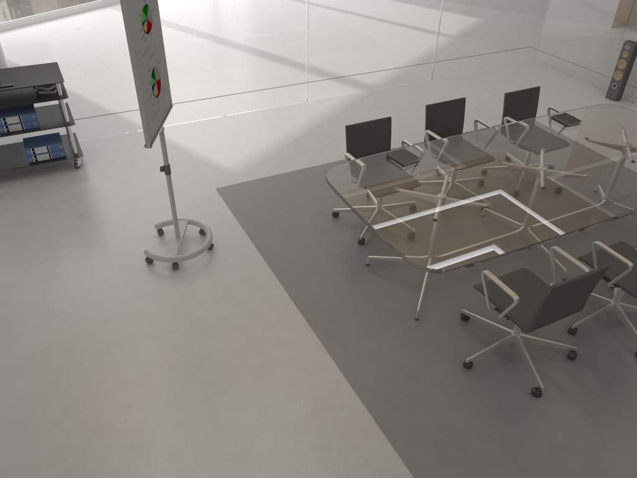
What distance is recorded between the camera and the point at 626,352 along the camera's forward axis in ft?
11.5

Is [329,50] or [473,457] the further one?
[329,50]

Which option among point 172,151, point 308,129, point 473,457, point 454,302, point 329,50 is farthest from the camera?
point 329,50

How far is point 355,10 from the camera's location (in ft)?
21.0

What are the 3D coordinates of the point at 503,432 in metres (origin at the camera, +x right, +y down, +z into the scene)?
(1.01, 1.05, 3.01)

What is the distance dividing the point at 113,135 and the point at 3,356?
3095 mm

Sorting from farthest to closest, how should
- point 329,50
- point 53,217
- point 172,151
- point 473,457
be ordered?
point 329,50 > point 172,151 > point 53,217 > point 473,457

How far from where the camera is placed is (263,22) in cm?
597

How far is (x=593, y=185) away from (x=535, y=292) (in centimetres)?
101

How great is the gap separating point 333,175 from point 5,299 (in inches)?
94.7

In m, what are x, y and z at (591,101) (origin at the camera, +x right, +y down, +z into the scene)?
(3.44, -1.74, 6.95)

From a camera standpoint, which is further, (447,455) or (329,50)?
(329,50)

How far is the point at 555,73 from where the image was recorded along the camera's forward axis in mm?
7778

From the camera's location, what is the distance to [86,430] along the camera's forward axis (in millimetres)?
2973

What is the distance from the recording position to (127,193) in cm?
494

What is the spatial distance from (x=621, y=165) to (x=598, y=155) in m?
0.18

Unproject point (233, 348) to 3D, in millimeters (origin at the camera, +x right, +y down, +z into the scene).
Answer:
(-534, 687, 3471)

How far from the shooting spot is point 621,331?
3656mm

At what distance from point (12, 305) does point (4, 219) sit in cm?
116

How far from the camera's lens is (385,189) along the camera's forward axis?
12.0 feet

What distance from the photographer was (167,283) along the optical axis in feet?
13.0

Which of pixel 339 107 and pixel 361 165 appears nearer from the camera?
pixel 361 165

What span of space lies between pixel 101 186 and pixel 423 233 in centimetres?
317
